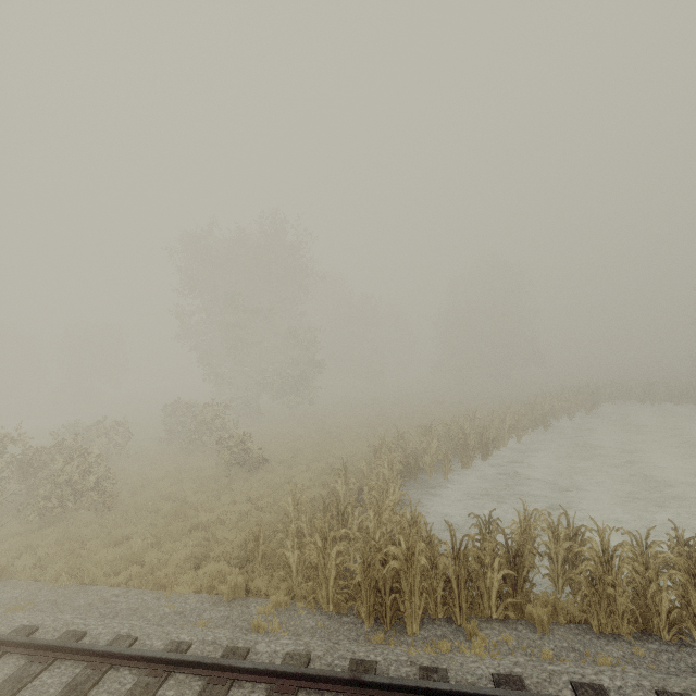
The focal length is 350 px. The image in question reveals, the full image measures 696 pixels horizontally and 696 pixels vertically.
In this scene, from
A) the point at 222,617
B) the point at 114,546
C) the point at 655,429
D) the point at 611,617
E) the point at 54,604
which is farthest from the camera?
the point at 655,429

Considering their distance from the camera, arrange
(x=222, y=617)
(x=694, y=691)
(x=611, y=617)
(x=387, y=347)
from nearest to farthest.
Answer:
(x=694, y=691) < (x=611, y=617) < (x=222, y=617) < (x=387, y=347)

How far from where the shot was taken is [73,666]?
5.56 m

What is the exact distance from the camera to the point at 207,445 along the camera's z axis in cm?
2147

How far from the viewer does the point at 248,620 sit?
655 cm

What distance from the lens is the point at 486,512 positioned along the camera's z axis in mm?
11820

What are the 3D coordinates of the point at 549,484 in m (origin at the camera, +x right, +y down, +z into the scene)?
(8.14, 5.51, 14.04)

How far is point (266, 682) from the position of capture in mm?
5027

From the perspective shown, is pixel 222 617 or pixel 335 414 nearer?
pixel 222 617

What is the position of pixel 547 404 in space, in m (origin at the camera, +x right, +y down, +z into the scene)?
(13.29, 3.73, 23.17)

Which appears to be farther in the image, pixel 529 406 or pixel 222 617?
pixel 529 406

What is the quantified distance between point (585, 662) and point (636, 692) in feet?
2.33

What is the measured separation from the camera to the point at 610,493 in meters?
13.1

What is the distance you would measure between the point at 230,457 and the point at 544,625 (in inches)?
503

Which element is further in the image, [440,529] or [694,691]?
[440,529]

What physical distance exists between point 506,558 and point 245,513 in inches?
343

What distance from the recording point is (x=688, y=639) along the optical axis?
5.48 m

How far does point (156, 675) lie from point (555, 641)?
249 inches

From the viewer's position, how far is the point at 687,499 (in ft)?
40.4
